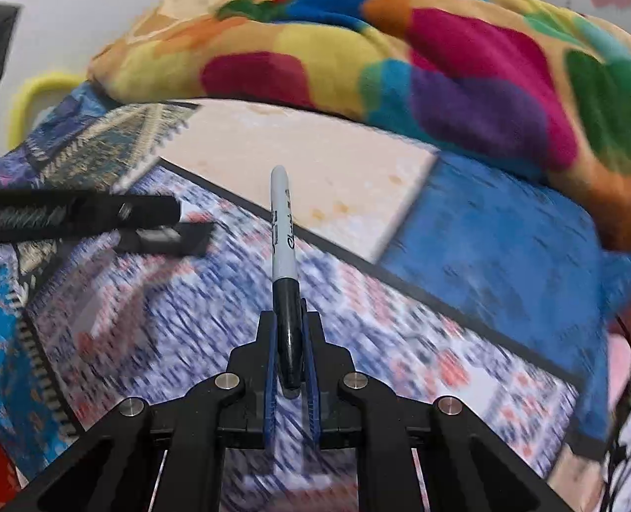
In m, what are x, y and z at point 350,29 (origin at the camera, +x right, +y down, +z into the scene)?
(0.044, -0.237, 0.258)

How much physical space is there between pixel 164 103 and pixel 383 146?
0.261 m

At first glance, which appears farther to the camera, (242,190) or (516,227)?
(242,190)

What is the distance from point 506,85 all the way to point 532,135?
0.044m

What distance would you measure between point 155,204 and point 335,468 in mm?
147

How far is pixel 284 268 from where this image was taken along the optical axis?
0.138 meters

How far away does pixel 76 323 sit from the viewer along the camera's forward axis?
151mm

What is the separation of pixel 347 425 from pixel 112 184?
0.868 ft

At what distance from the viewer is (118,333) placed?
146 millimetres

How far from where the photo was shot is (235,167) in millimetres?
205

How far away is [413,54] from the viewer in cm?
22.8

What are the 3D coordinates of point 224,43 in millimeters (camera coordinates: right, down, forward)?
(-99, -246, 280)

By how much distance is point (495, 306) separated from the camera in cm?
13.4

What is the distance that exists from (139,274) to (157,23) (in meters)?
0.525

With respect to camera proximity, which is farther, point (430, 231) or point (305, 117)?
point (305, 117)

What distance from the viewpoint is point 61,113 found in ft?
1.306

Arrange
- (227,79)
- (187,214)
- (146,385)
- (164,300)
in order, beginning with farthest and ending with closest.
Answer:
(227,79) > (187,214) > (164,300) > (146,385)

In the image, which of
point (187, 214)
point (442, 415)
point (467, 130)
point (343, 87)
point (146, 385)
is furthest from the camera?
point (343, 87)

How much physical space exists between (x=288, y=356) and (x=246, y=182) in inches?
4.91

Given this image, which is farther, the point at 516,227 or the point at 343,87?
the point at 343,87

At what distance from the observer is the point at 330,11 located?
282 mm

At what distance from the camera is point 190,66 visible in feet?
0.975

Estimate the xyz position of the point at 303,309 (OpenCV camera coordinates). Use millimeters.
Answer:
(-5, 23, 133)
